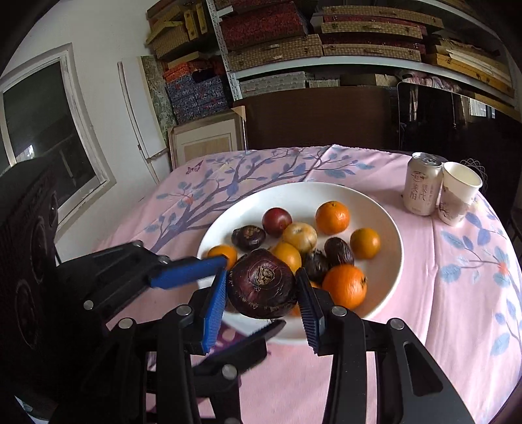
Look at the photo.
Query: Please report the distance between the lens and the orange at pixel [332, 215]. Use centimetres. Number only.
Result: 24.2
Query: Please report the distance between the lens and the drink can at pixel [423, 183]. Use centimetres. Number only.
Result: 22.0
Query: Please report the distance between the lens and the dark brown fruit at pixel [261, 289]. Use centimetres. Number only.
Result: 11.2
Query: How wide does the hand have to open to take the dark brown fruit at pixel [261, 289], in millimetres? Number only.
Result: 43
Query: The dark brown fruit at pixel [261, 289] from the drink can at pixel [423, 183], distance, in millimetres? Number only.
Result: 277
